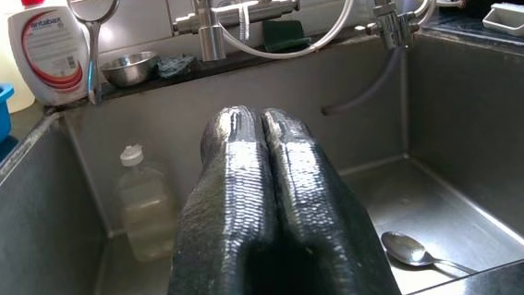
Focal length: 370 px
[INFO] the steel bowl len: 76 mm.
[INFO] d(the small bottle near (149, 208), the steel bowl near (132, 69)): 195 mm.
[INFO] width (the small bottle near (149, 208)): 72 mm.
